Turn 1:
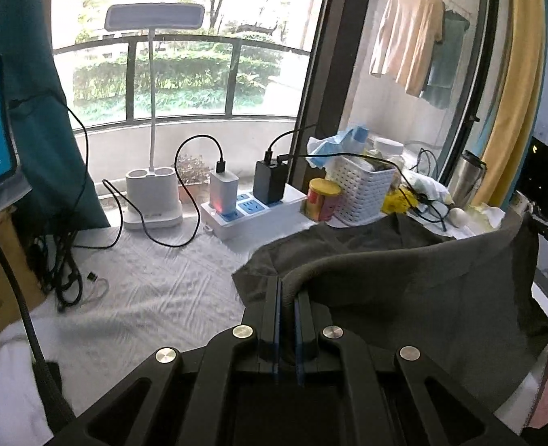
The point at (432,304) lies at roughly 0.161 metres from the camera.
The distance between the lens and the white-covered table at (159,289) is 0.262 metres.
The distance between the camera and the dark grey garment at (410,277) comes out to 0.163 metres.
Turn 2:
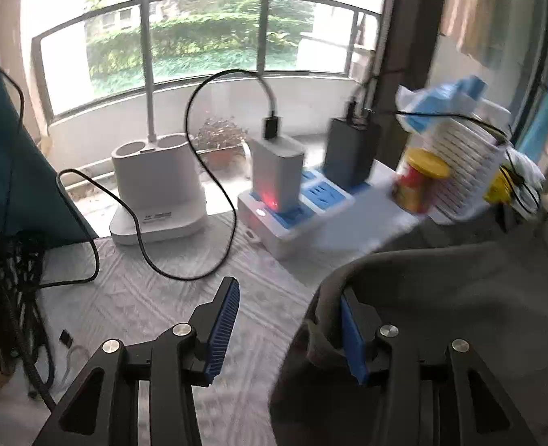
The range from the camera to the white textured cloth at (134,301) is 0.162 metres.
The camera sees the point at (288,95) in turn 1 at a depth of 1.888 metres.
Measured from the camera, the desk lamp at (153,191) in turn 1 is 0.354 metres away.
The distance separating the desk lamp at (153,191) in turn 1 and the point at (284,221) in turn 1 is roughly 0.219 metres.
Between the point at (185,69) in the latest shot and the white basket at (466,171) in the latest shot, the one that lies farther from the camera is the point at (185,69) in the latest shot.
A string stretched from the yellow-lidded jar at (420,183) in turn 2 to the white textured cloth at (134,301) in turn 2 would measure 0.290 metres.
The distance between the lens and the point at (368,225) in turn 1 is 0.430 metres.
